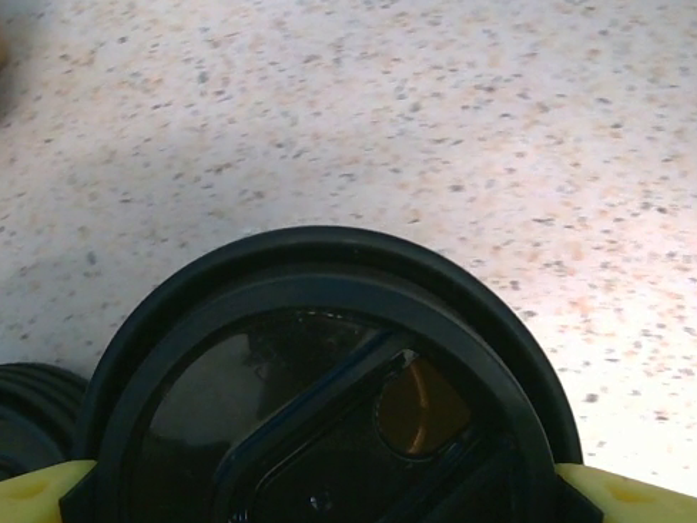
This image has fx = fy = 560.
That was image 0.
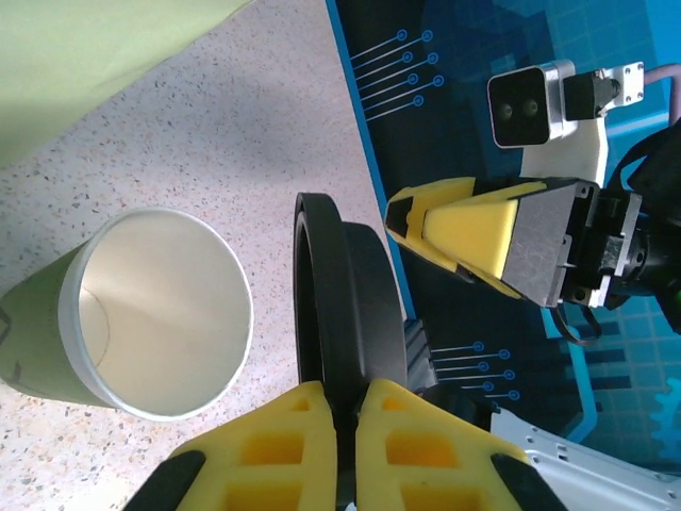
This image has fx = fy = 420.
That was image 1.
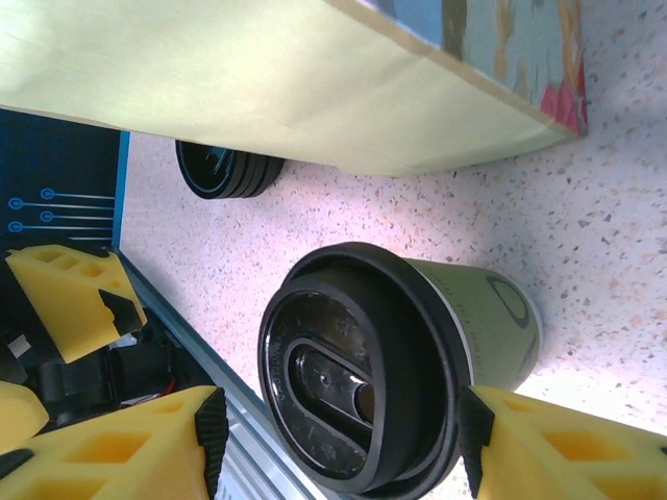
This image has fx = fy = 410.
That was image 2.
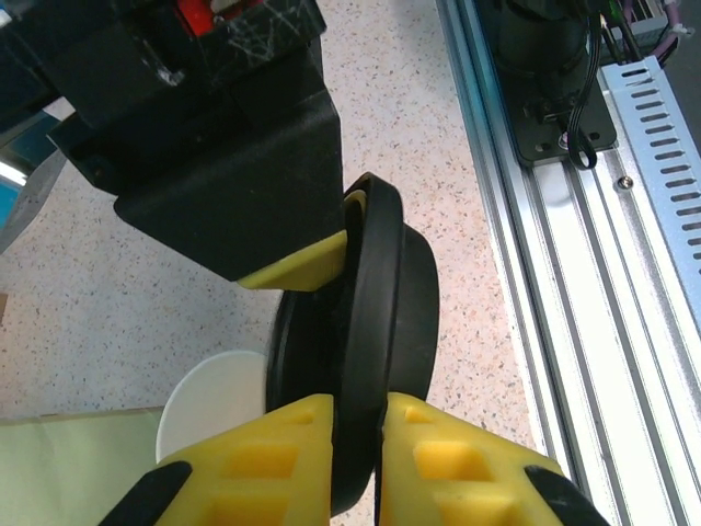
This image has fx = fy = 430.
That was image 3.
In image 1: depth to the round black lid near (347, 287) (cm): 8.8
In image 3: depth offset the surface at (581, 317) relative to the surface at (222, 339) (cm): -5.9
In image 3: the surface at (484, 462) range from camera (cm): 6.4
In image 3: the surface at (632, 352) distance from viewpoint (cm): 27.7
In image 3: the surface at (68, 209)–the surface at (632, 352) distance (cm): 50.9
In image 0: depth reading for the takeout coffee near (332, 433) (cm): 9.1
